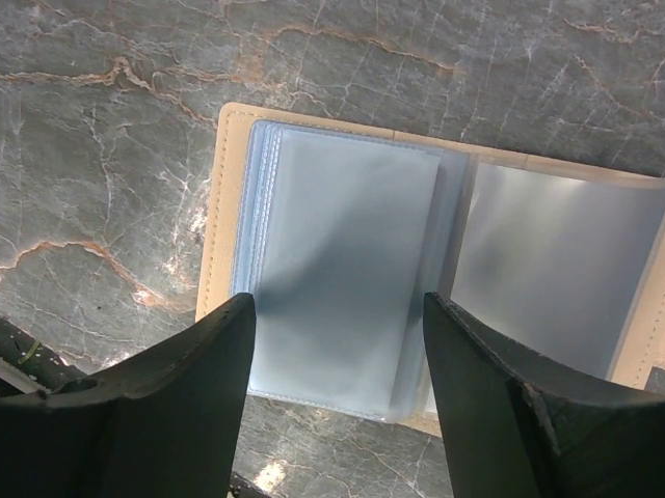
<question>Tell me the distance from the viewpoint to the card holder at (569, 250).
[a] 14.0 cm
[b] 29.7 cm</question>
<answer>a</answer>
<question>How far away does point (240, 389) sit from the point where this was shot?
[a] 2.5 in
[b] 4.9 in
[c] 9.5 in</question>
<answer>b</answer>
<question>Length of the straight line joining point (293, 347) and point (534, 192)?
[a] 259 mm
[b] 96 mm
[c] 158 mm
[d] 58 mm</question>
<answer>b</answer>
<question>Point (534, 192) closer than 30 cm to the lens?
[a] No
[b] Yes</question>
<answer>b</answer>
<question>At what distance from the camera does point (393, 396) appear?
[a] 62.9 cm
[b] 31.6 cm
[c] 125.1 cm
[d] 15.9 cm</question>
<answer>d</answer>
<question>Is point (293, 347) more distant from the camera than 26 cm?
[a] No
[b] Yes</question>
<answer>a</answer>
